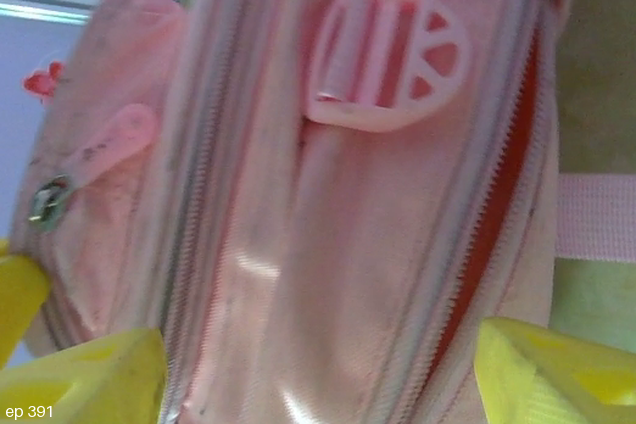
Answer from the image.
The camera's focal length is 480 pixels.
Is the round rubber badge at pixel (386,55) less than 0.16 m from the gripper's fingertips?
yes
